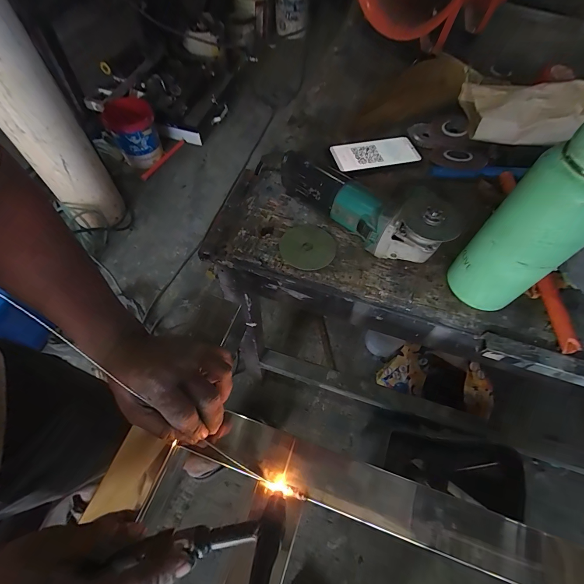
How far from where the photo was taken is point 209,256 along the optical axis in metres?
0.470

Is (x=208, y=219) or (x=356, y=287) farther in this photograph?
(x=208, y=219)

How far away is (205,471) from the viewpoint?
34.17 inches

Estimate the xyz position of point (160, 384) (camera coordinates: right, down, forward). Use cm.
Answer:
(-11.7, 8.2, 28.3)

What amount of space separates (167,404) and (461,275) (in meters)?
0.381

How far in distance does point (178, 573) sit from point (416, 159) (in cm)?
61.8

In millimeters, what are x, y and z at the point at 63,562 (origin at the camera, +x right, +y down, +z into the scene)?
(-160, 189, 222)

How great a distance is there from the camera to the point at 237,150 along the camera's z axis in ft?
4.820

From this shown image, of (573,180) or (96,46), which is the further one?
(96,46)

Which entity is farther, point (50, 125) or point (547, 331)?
point (50, 125)

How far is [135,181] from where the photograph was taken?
143.4 cm

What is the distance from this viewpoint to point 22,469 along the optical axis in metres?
0.385

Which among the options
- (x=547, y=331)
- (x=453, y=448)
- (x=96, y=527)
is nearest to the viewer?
(x=96, y=527)

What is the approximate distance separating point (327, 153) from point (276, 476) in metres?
0.503

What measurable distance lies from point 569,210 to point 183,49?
1.864 meters

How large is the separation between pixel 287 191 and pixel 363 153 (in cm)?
16.0

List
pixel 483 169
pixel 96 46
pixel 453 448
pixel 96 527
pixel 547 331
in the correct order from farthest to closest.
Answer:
pixel 96 46
pixel 453 448
pixel 483 169
pixel 547 331
pixel 96 527

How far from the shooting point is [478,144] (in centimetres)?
55.9

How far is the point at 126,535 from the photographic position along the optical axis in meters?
0.247

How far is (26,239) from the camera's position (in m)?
0.303

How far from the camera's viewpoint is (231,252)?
0.468 m

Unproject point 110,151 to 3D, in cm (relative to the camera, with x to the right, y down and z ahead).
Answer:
(-81.5, -63.1, 142.6)

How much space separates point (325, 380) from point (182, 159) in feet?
4.138
